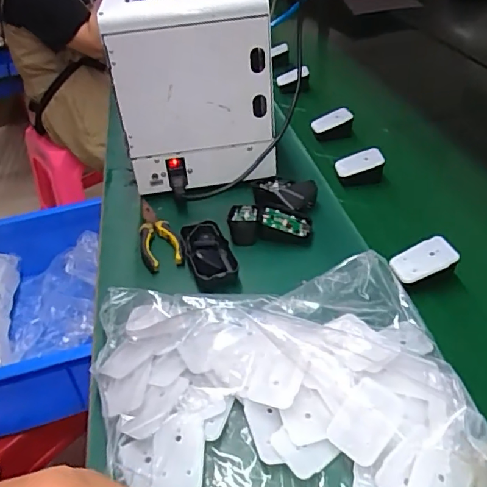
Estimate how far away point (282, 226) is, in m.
0.626
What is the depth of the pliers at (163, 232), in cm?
67.0
